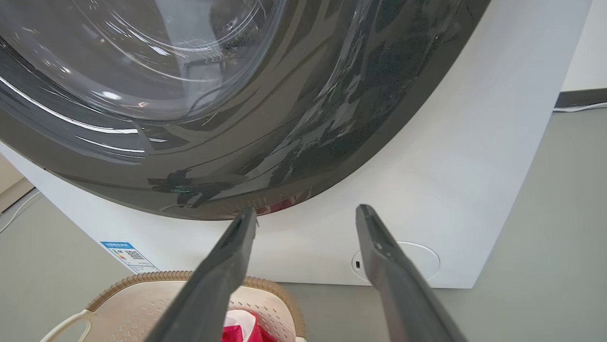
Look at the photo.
Tell me the distance from the viewpoint to the point at (524, 266). I need it in m.
Answer: 0.386m
How much distance separates the camera from the point at (528, 53)? I need it in m.
Answer: 0.170m
Give me the range from the camera to the point at (301, 221). I need it in m.
Answer: 0.296m
Report the depth value at the point at (553, 20). I need it in m.
Answer: 0.157m
How far is the point at (480, 188) from me, looking through this camera? I need it in m.
Answer: 0.241m
quick check: the point at (100, 213) or the point at (395, 11) closer to cam?
Answer: the point at (395, 11)
